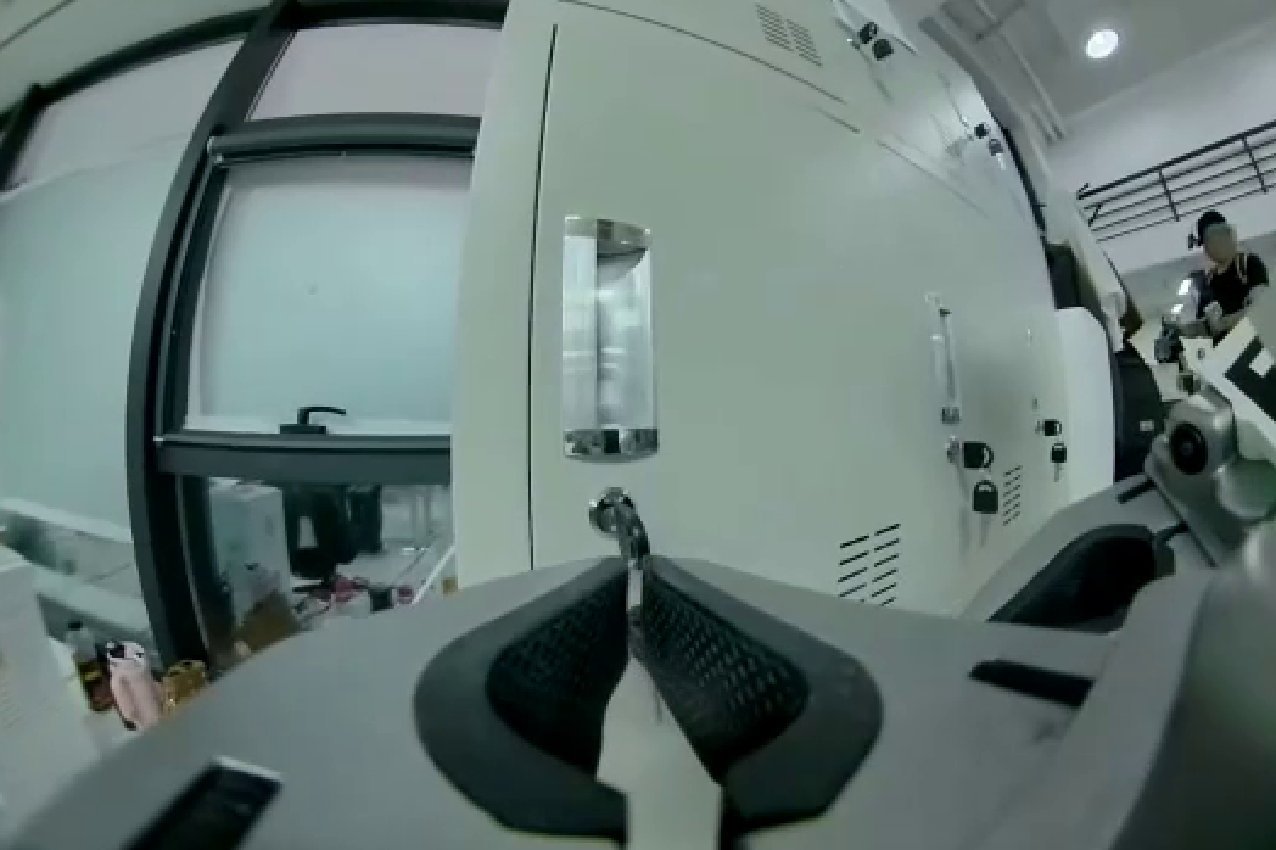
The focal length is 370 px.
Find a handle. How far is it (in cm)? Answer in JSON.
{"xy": [609, 366], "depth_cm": 16.2}
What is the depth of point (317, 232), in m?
0.751
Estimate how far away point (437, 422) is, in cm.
81.6
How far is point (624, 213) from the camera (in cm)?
17.3
